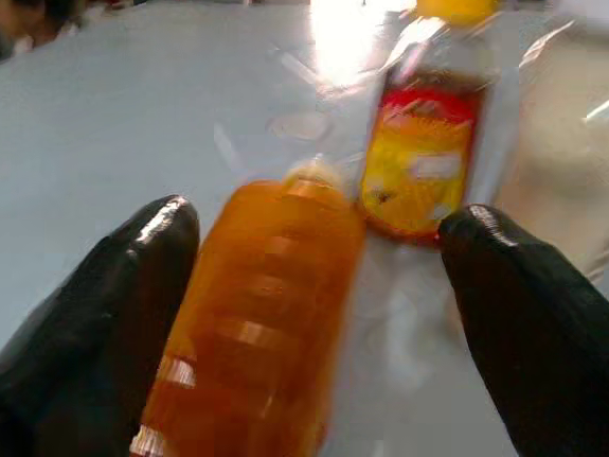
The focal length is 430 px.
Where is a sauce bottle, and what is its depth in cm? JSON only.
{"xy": [441, 74], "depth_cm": 17.1}
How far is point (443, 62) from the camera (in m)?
0.169
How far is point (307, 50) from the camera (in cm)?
49.1
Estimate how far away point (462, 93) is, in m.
0.171
